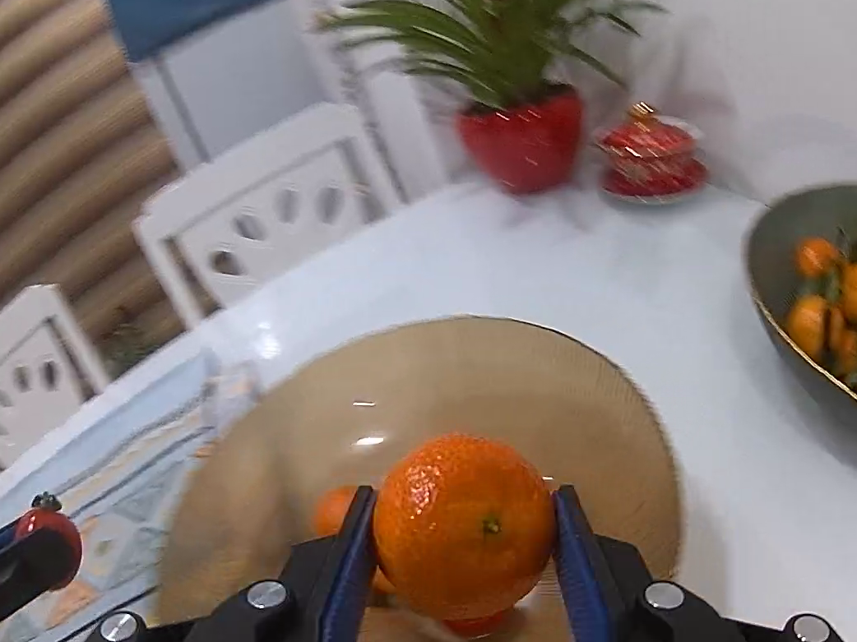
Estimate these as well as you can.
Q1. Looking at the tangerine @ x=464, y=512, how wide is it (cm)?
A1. 3.9 centimetres

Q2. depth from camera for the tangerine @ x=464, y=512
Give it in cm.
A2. 9.9 centimetres

